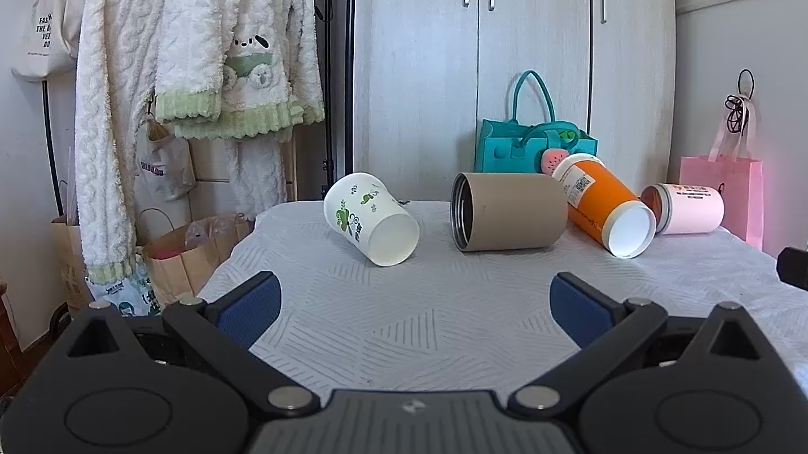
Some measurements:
Operator: Estimate how far from the lens the paper bag at <181, 273> is. Use centimeters. Digits only.
Robot: 88.0
Operator: Tell me which of the teal bag at <510, 145> and the tan cup at <497, 212> is more distant from the lens.
Robot: teal bag
Operator: The tan cup at <497, 212>, length end to end, in centimeters? Digits only.
Robot: 11.6
Operator: Tell me the width of the tan cup at <497, 212> in the real world. Use centimeters. Digits only.
Robot: 7.1
